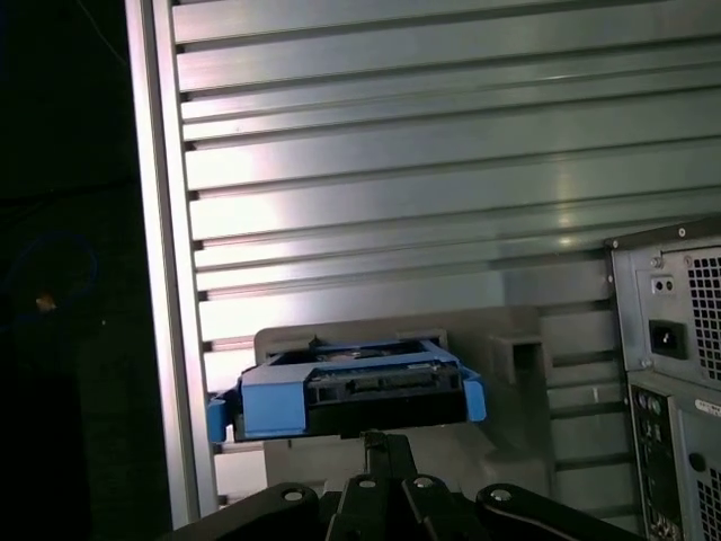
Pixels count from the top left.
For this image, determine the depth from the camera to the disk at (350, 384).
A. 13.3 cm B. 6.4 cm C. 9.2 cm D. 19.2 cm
D
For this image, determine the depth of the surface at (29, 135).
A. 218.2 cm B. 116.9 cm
B
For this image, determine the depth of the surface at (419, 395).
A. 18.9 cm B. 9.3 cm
A
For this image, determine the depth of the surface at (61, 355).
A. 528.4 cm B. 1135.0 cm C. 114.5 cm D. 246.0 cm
C
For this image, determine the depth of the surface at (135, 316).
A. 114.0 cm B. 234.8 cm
A
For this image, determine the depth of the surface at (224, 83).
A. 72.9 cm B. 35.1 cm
B
